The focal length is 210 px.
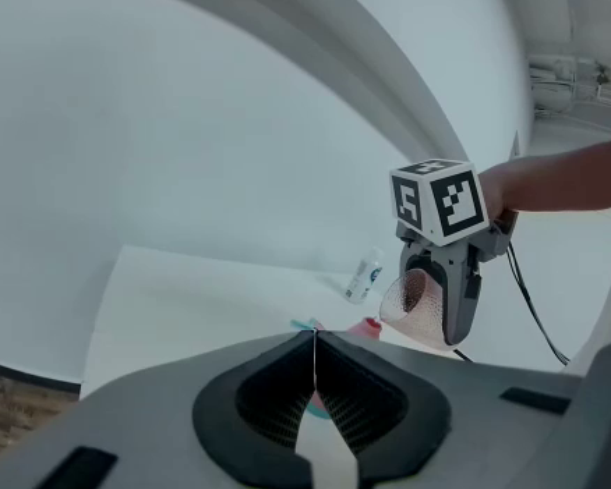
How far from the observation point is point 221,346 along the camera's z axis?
0.306m

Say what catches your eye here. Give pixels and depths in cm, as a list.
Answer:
- pink container [371,329]: 24.6 cm

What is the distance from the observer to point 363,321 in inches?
10.02

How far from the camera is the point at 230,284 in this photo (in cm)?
46.9

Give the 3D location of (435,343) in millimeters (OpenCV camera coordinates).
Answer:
(150, 117, 209)

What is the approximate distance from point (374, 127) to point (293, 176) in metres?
0.361

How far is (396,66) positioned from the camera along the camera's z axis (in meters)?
0.478

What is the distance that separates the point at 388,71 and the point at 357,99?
0.460ft

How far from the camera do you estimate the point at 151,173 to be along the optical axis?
41.3 cm

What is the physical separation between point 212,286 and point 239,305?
3.00 inches

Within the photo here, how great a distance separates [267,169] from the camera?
548 mm

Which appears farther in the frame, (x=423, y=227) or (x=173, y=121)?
(x=173, y=121)

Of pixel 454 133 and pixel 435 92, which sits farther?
pixel 454 133

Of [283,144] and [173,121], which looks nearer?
[173,121]

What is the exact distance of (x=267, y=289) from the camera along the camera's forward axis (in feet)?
1.706

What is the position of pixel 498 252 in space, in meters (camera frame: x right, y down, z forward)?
(0.209, 0.012, 0.179)

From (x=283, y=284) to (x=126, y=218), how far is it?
0.437 meters

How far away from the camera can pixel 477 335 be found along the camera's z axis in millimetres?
1796
